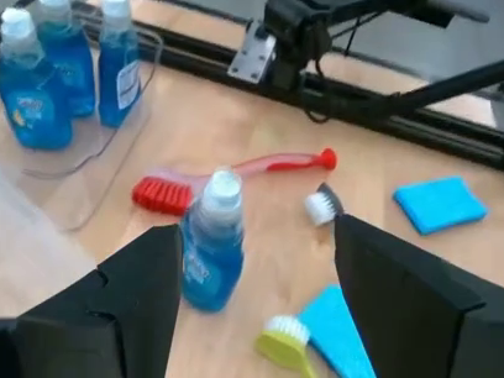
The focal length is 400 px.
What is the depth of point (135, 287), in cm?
6.8
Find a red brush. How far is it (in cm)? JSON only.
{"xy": [166, 190], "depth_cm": 44.2}
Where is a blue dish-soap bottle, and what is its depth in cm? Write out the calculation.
Position in the image: (119, 85)
Edges: (99, 57), (138, 57)
Span in pixels = 138 - 99 = 39 px
Physical span ≈ 4.6 cm
Depth = focal length × physical span / span in pixels = 400 × 4.6 / 39 = 47.2 cm
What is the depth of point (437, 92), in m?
0.531
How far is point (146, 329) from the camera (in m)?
0.072
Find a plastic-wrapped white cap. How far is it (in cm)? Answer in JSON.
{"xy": [116, 9], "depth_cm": 42.6}
